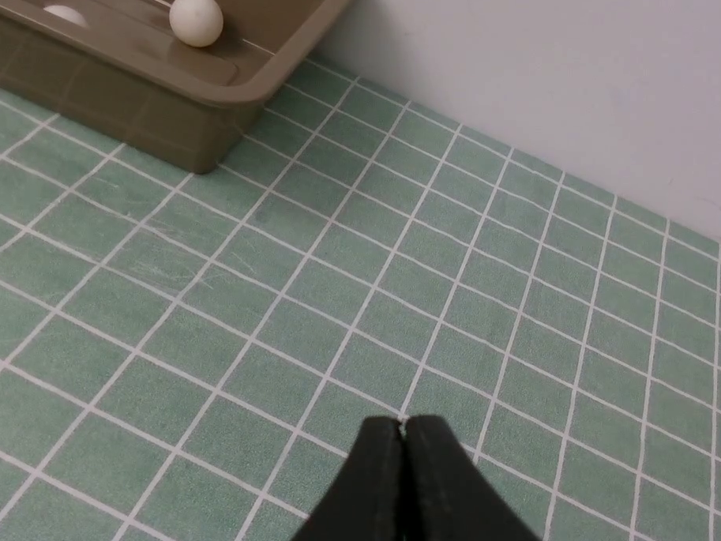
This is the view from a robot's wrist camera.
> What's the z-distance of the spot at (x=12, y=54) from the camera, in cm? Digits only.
45.3
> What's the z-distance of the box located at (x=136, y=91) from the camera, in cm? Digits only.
43.6
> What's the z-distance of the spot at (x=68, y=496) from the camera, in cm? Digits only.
33.0
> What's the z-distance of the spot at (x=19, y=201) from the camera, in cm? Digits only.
43.3
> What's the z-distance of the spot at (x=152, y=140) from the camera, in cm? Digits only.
47.0
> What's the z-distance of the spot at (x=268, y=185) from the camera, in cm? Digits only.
50.1
